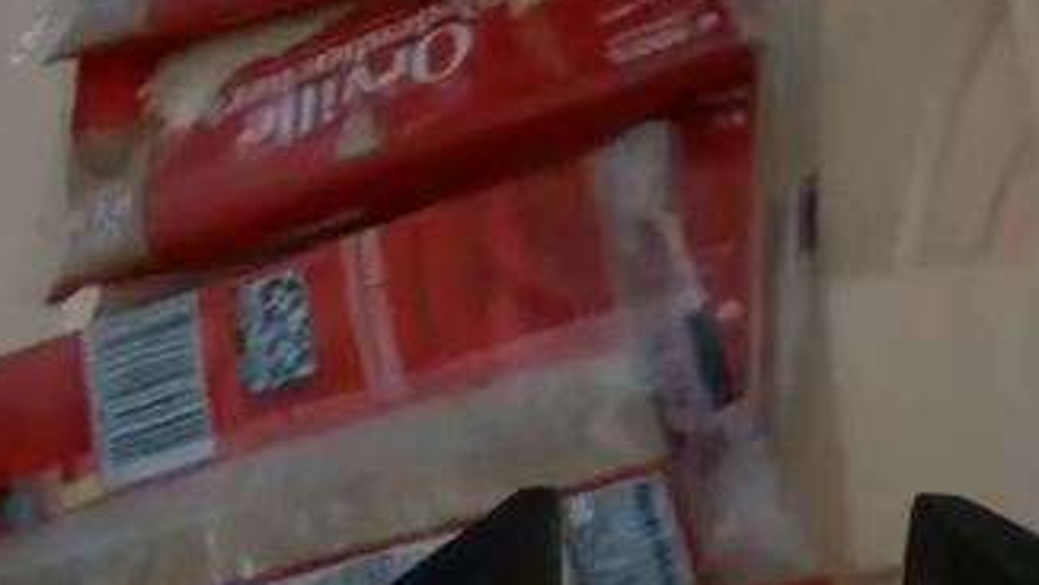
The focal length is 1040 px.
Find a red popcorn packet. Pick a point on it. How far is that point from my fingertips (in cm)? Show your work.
Where the fingertips would meet: at (750, 542), depth ≈ 11.0 cm
Red popcorn packet: at (266, 139), depth ≈ 22.0 cm
Ahead = object depth - fingertip depth = 22.0 - 11.0 = 11.0 cm
Right of the fingertips ≈ -9.3 cm
Down from the fingertips ≈ -6.6 cm
Total distance = √(ahead² + right² + down²) = √(11.0² + (-9.3)² + (-6.6)²) = 15.8 cm
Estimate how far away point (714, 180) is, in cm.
21.0
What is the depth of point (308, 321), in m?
0.202
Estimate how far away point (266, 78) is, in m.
0.231
